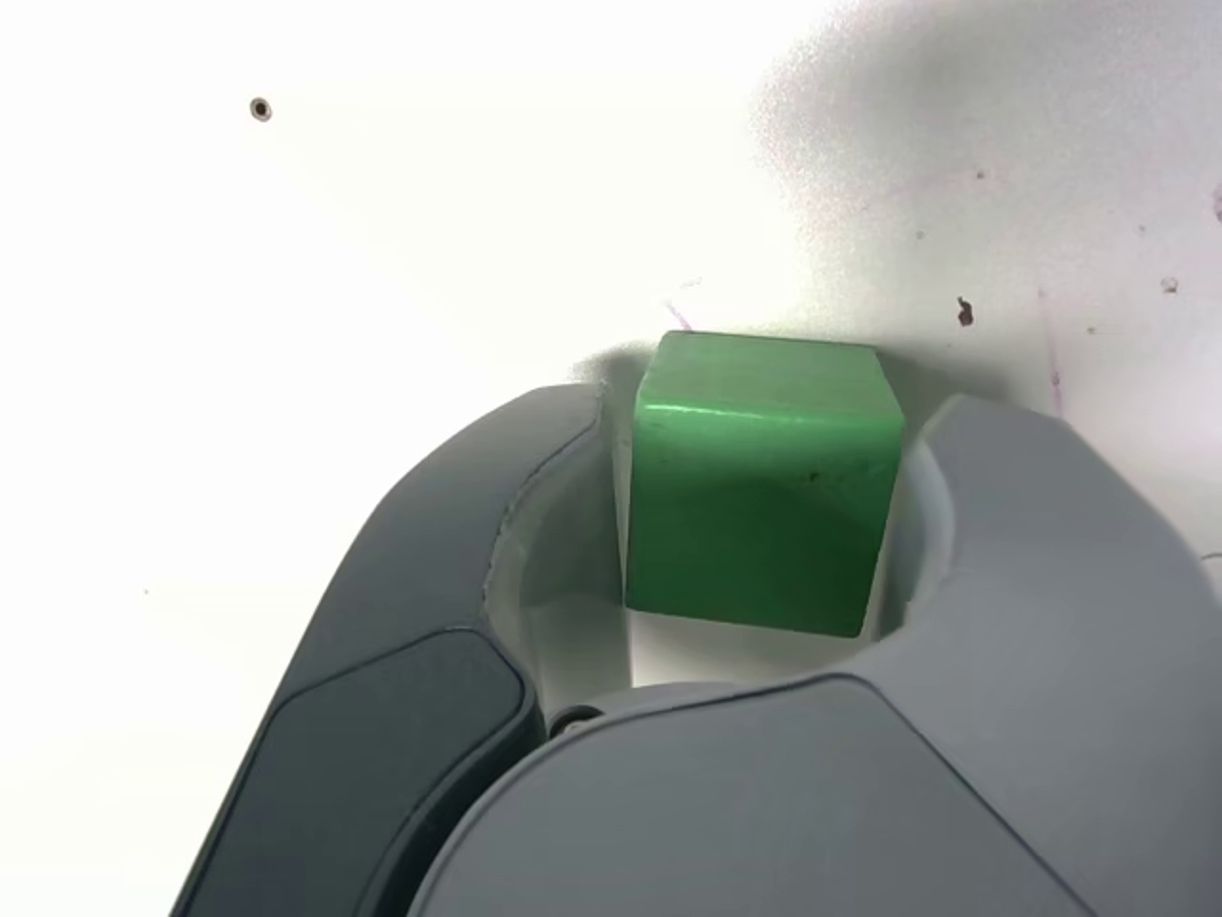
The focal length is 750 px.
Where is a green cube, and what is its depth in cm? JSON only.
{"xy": [766, 438], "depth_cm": 10.9}
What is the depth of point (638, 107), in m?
0.13
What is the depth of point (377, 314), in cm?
15.8
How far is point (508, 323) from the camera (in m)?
0.15
